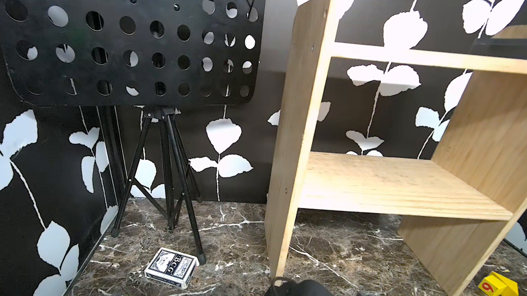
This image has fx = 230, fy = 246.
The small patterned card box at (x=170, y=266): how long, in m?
0.094 metres.
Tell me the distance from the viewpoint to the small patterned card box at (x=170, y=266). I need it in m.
0.491 metres.
